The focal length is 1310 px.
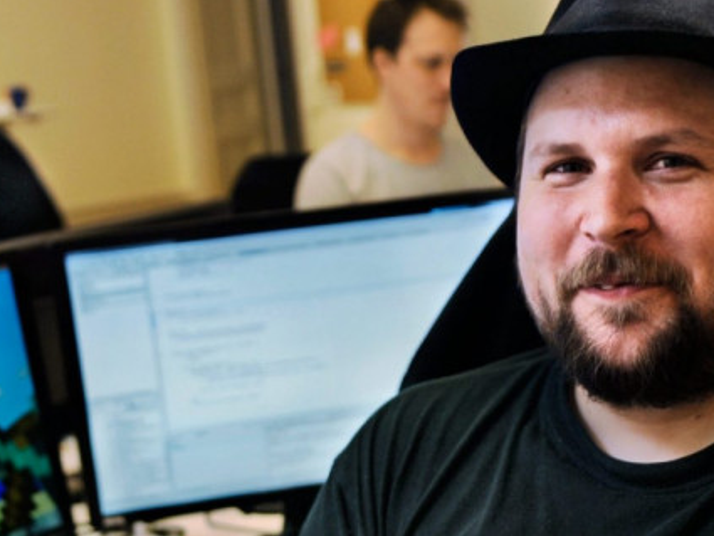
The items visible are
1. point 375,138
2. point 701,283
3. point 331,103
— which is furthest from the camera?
point 331,103

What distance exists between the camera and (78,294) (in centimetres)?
158

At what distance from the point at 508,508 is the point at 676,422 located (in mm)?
167

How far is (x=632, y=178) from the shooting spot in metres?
1.11

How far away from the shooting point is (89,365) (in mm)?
1591

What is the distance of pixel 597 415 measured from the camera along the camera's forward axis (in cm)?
121

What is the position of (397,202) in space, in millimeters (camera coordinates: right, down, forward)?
(50, -81, 1626)

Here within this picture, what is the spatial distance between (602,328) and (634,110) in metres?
0.19

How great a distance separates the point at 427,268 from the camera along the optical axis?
1.65m

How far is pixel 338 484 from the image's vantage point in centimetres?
129

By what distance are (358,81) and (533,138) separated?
17.5 ft

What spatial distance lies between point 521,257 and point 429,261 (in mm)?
444

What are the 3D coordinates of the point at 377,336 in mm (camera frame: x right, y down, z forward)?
(25, 86, 1650)

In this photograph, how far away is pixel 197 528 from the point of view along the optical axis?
1.92m

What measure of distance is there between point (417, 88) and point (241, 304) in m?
1.57

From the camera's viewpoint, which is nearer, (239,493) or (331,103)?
(239,493)

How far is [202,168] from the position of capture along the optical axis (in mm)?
8109

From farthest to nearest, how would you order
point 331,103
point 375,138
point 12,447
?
point 331,103 > point 375,138 > point 12,447

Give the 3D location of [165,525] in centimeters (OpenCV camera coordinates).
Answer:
(-29, 38, 196)

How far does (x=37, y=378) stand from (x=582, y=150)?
77 cm

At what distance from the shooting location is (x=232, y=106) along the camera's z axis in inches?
322

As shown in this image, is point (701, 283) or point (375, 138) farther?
point (375, 138)

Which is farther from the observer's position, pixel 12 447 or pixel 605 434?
pixel 12 447
